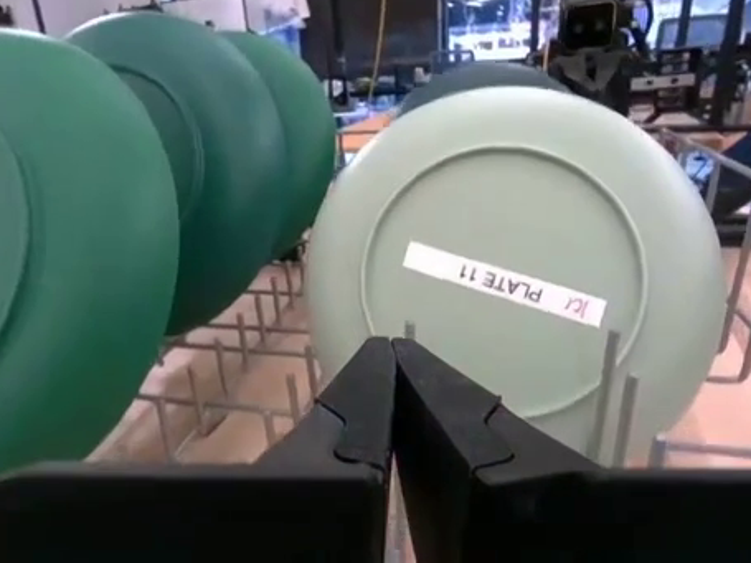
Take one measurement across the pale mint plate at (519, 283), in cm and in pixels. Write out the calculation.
Physical size ≈ 16.8 cm
Edges: (327, 198), (721, 315)
Size in pixels = √((721 - 327)² + (315 - 198)²) = 411 px
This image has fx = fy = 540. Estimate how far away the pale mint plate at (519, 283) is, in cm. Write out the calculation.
Distance from the camera = focal length × physical size / size in pixels = 540 × 16.8 / 411 = 22.1 cm
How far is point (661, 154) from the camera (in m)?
0.209
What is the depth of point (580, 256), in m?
0.211
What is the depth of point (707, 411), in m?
0.301
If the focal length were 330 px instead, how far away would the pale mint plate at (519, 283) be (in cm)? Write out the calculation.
Distance from the camera = focal length × physical size / size in pixels = 330 × 16.8 / 411 = 13.5 cm
